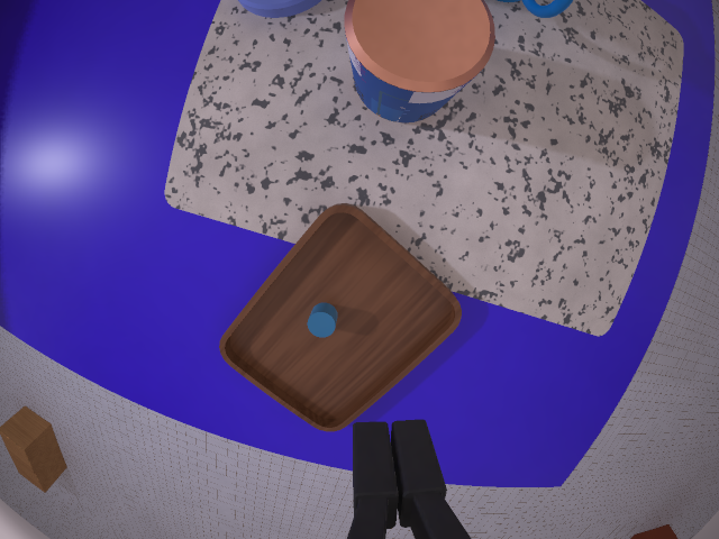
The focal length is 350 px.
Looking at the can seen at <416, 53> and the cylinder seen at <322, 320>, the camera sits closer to the can.
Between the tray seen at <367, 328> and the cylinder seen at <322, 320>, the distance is 0.04 m.
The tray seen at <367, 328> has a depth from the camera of 0.29 m.
